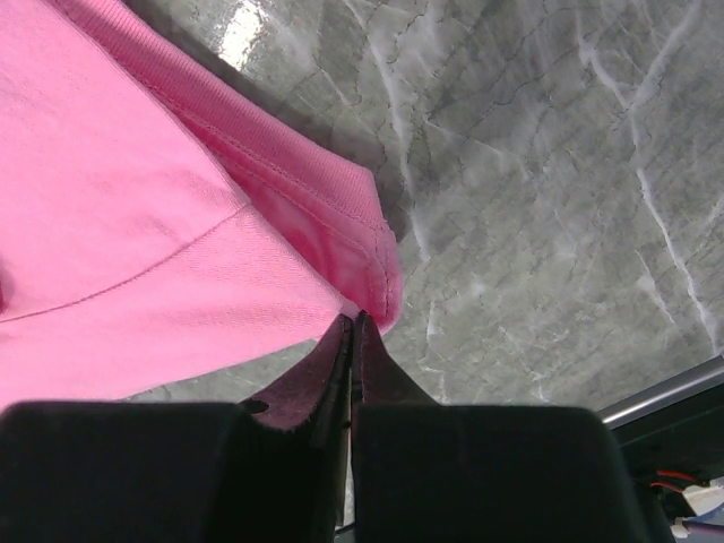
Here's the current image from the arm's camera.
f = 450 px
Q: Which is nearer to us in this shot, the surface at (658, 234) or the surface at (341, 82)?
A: surface at (341, 82)
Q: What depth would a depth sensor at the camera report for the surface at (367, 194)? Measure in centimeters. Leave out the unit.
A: 14.9
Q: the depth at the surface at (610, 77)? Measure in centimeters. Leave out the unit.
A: 12.7
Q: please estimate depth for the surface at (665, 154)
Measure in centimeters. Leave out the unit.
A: 14.1
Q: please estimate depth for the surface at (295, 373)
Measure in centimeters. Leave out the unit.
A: 9.3
